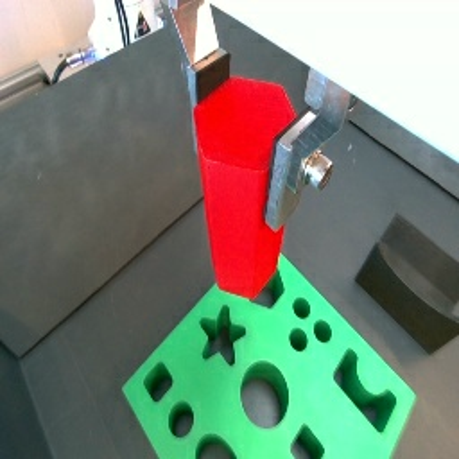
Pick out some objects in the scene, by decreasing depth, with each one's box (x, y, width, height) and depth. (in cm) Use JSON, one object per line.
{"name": "black curved block", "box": [357, 215, 102, 138], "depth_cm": 38.6}
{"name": "green shape sorting board", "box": [124, 256, 292, 203], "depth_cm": 29.6}

